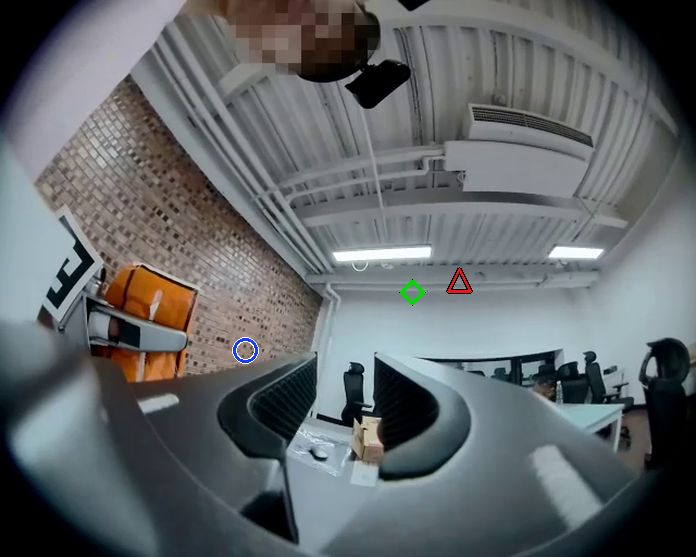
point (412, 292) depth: 2.79m.
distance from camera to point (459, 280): 2.28m.
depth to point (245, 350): 1.51m.
